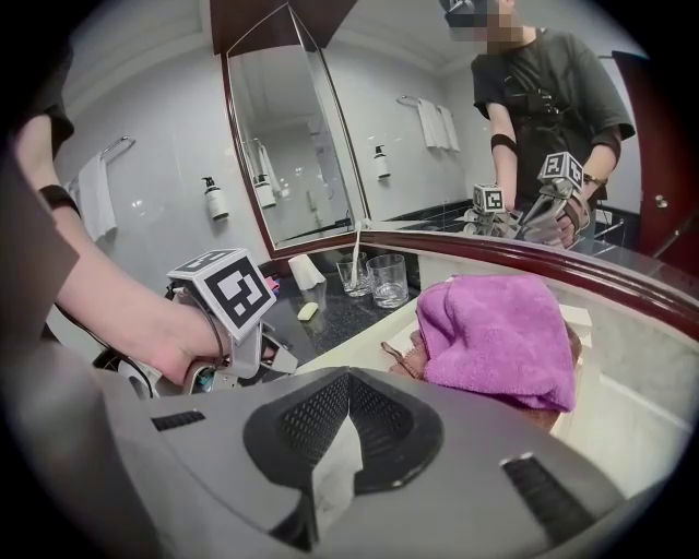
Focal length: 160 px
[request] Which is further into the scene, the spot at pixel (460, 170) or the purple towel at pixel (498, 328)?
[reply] That would be the spot at pixel (460, 170).
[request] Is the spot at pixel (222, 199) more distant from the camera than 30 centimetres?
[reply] Yes.
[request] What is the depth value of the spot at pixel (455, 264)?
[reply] Somewhere near 23.9 centimetres.
